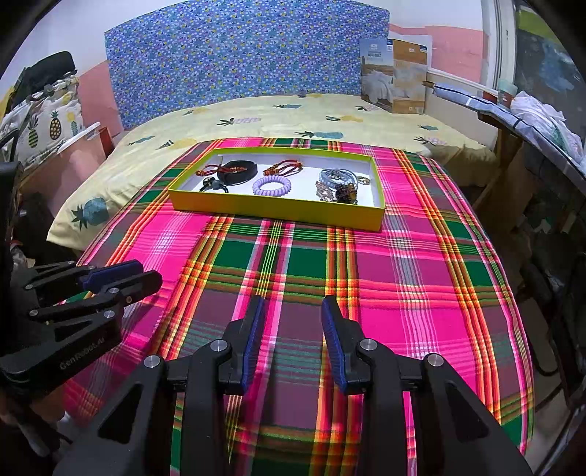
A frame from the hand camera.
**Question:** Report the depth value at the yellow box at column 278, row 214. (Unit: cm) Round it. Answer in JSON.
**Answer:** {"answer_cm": 26}

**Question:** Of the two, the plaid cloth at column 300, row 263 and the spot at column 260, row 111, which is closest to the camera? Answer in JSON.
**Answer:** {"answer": "plaid cloth at column 300, row 263"}

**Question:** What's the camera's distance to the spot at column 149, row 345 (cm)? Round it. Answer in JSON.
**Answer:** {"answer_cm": 15}

